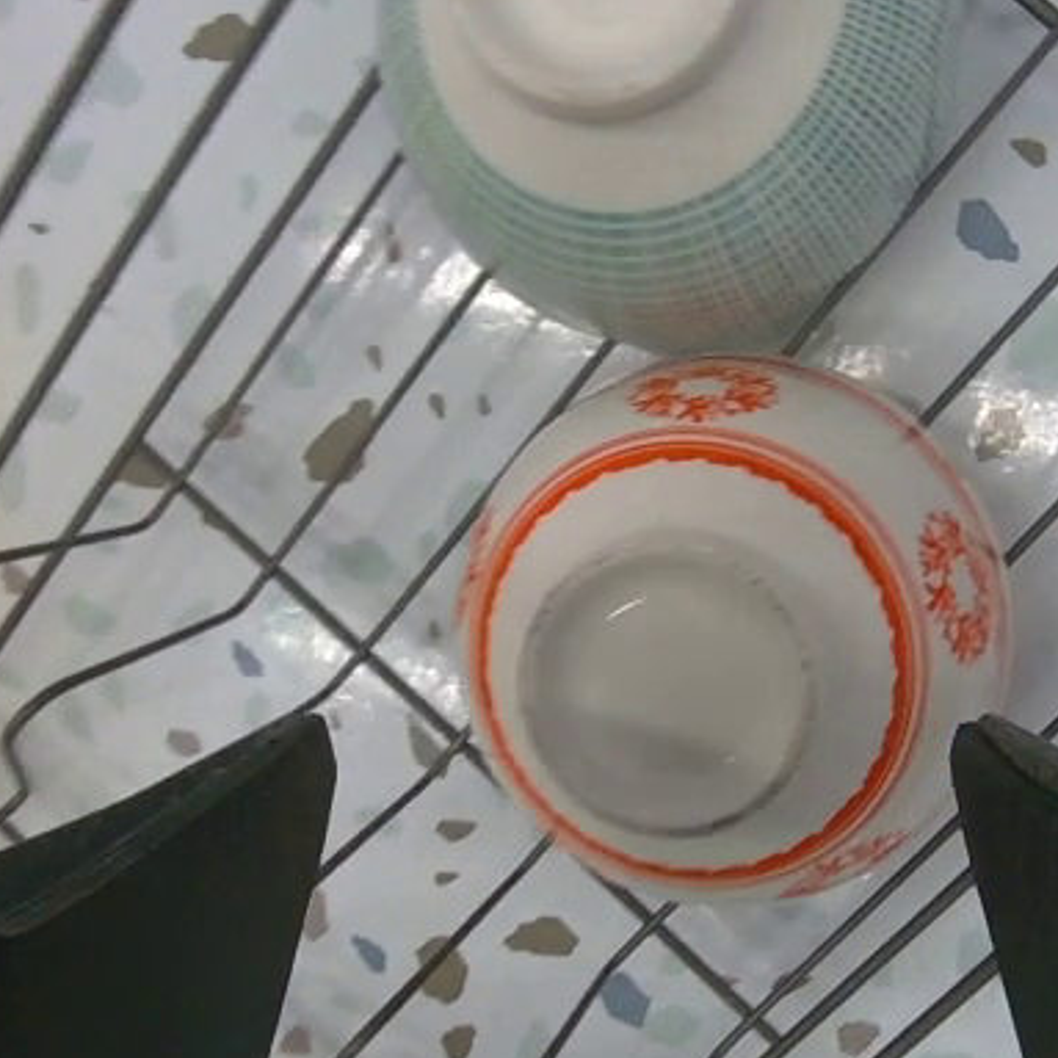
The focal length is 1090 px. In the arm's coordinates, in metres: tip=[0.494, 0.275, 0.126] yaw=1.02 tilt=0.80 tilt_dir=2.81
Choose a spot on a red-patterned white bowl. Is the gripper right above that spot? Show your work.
Red-patterned white bowl: at (730, 647)
Spot straight below the gripper: (646, 725)
Offset right in the picture ≈ 0.012 m
Offset up in the picture ≈ 0.011 m
Picture right, in the arm's axes = (cos(yaw), sin(yaw)) = (cos(1.02), sin(1.02)) = (0.523, 0.852)
Picture up, in the arm's axes = (-sin(yaw), cos(yaw)) = (-0.852, 0.523)
Move = offset right * picture right + offset up * picture up = 0.012 * (0.523, 0.852) + 0.011 * (-0.852, 0.523) = (-0.003, 0.016) m
New position = tip + move = (0.494, 0.275) + (-0.003, 0.016) = (0.491, 0.291) m
Length of the move = sqrt((-0.003)^2 + 0.016^2) = 0.016 m
Lined up (within 0.02 m)? 0.016 < 0.02, so yes
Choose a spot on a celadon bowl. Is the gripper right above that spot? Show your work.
Celadon bowl: at (667, 103)
Spot straight below the gripper: (646, 725)
Offset right in the picture ≈ -0.003 m
Offset up in the picture ≈ 0.094 m
Picture right, in the arm's axes = (cos(yaw), sin(yaw)) = (cos(1.02), sin(1.02)) = (0.523, 0.852)
Picture up, in the arm's axes = (-sin(yaw), cos(yaw)) = (-0.852, 0.523)
Move = offset right * picture right + offset up * picture up = -0.003 * (0.523, 0.852) + 0.094 * (-0.852, 0.523) = (-0.082, 0.047) m
New position = tip + move = (0.494, 0.275) + (-0.082, 0.047) = (0.412, 0.322) m
Length of the move = sqrt((-0.082)^2 + 0.047^2) = 0.095 m
Lined up (within 0.02 m)? 0.095 >= 0.02, so no
